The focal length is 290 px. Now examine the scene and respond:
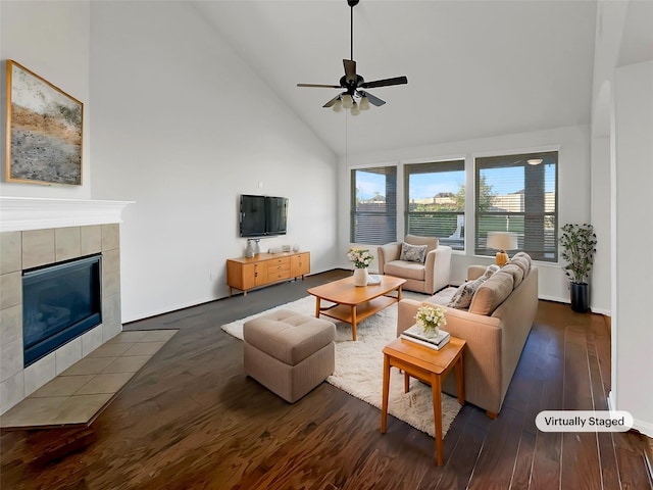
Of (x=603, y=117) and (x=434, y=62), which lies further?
(x=434, y=62)

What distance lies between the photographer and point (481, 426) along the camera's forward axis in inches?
74.5

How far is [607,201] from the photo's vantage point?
151 inches

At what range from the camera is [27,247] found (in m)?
2.26

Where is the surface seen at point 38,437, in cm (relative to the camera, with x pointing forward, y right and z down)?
(181, -177, 118)

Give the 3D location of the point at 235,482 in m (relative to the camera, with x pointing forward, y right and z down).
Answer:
(1.51, -0.47, 1.22)

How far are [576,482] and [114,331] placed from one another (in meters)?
4.04

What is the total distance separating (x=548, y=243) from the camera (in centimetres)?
470

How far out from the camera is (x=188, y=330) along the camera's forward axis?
3.43 m

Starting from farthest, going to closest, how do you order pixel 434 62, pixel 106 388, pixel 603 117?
1. pixel 434 62
2. pixel 603 117
3. pixel 106 388

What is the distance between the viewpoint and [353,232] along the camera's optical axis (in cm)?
711

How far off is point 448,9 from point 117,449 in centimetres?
483

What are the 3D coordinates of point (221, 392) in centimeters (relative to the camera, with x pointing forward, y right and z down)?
(227, -81, 114)

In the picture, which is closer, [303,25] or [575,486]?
[575,486]

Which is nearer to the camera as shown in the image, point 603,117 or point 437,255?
point 603,117

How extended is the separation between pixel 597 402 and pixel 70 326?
4.39 meters

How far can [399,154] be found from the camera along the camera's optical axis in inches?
242

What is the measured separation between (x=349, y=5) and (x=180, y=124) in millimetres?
2620

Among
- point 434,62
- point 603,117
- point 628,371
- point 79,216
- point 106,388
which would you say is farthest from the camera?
point 434,62

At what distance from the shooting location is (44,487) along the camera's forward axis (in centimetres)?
148

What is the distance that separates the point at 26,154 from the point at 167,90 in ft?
6.83

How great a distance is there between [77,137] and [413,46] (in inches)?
156

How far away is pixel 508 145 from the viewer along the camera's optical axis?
490 centimetres
